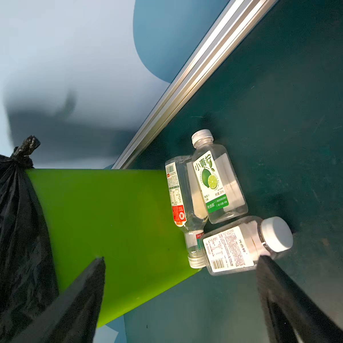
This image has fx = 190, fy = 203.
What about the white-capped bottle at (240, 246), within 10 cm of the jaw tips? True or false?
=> false
